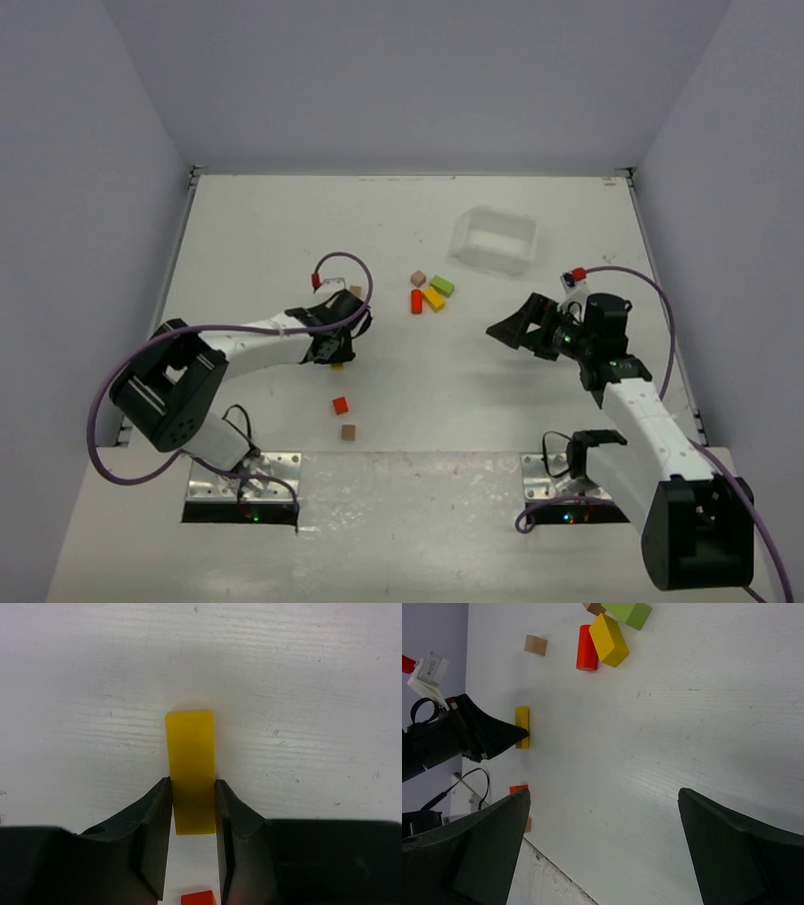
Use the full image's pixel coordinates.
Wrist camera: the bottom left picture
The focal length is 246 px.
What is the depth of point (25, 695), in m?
0.135
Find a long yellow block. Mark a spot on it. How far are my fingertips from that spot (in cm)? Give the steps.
Where the fingertips would meet: pixel (191, 796), depth: about 14.8 cm
Long yellow block: pixel (191, 766), depth: about 13.5 cm
Forward = object depth - fingertip depth = 13.5 - 14.8 = -1.3 cm
Right of the fingertips: about 0.1 cm
Down from the fingertips: about -1.9 cm
Straight-line distance = sqrt(forward^2 + right^2 + down^2) = sqrt((-1.3)^2 + 0.1^2 + (-1.9)^2) = 2.3 cm
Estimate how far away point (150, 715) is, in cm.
13.9
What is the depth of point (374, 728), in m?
0.141
